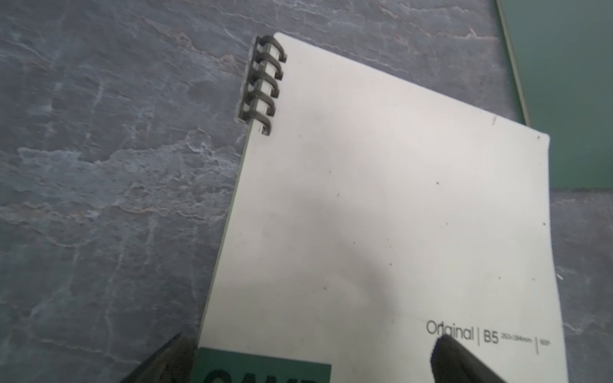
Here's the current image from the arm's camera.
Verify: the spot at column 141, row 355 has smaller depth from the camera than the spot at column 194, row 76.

yep

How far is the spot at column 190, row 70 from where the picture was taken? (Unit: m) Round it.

0.13 metres

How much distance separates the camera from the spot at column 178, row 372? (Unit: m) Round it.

0.09 metres

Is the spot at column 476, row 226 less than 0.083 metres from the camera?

nope

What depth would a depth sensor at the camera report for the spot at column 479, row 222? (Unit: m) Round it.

0.14 metres

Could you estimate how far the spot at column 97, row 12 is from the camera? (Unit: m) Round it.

0.12 metres

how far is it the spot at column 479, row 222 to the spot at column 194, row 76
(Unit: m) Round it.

0.17 metres

